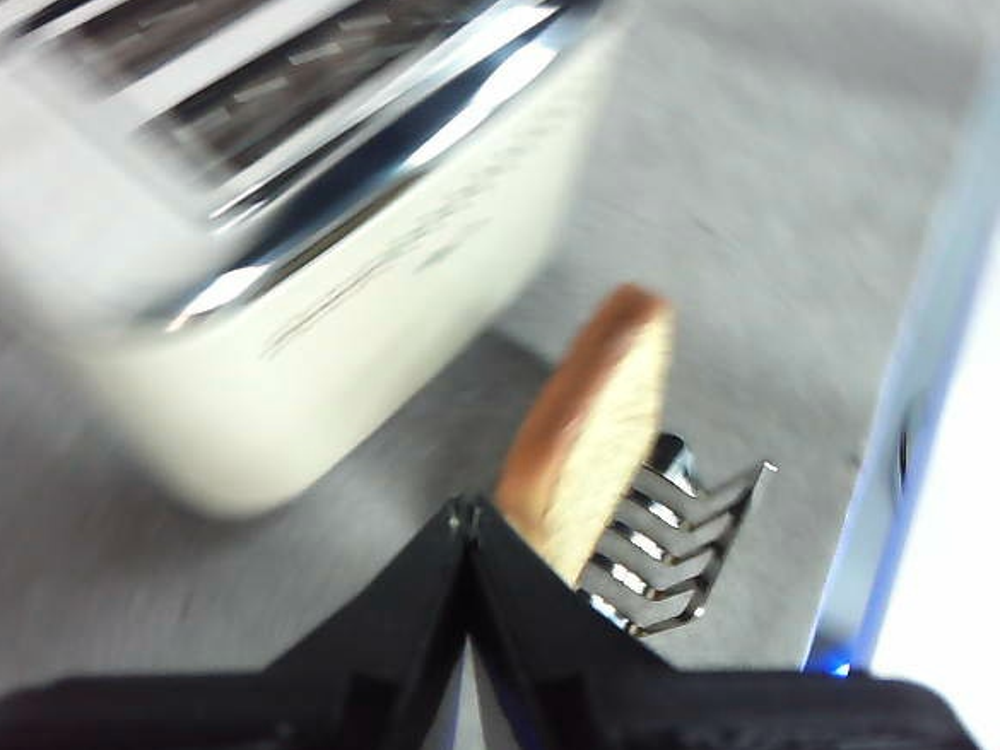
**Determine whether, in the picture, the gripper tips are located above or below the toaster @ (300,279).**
Below.

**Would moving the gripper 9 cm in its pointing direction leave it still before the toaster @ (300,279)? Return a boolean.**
True

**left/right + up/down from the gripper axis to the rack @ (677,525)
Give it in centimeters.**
Right by 10.3 cm, then down by 13.6 cm.

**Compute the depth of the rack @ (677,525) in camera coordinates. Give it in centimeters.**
38.1 cm.

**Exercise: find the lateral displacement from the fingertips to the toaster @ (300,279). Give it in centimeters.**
Left by 5.2 cm.

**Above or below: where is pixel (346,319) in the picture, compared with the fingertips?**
Above.

